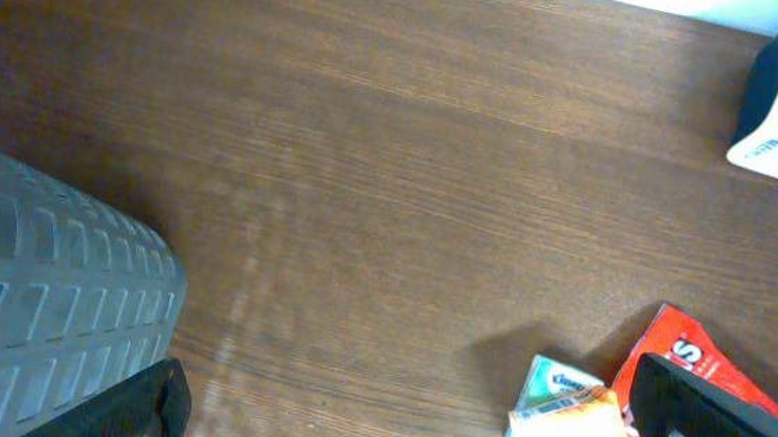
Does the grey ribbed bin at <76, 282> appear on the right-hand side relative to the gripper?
no
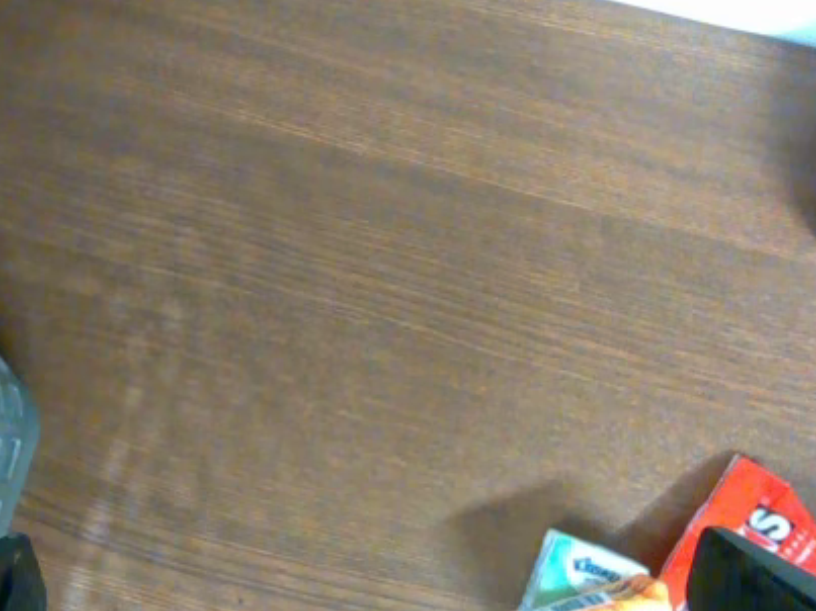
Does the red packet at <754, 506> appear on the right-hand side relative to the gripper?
yes
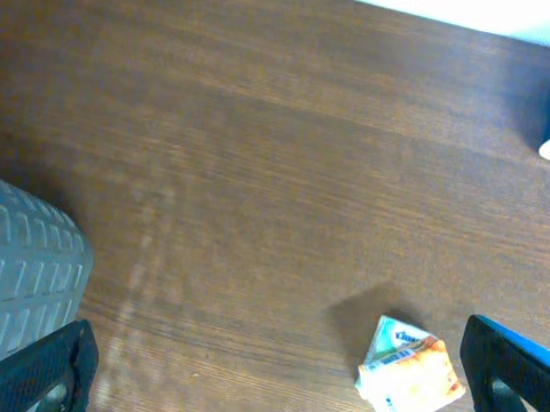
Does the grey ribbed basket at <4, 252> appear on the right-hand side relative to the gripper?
no
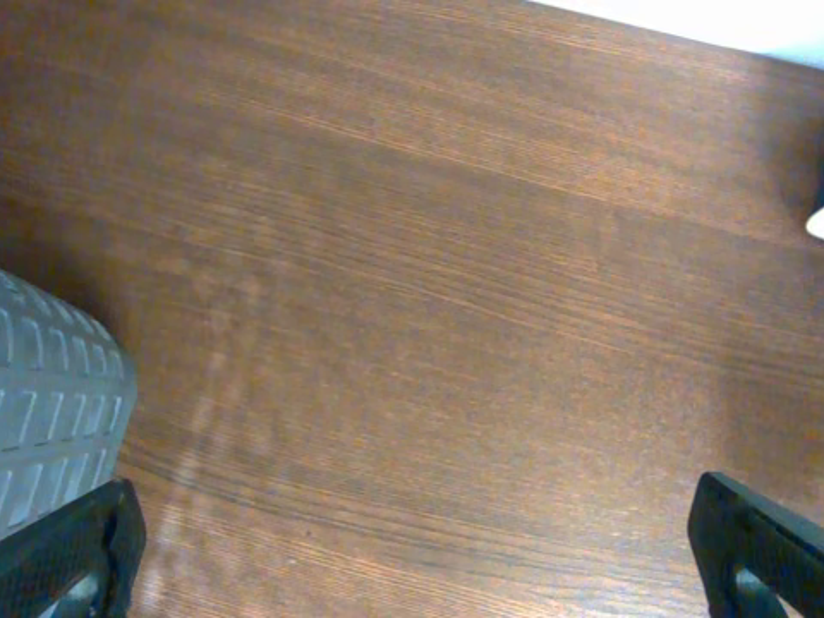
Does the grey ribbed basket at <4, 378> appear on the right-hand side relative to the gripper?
no
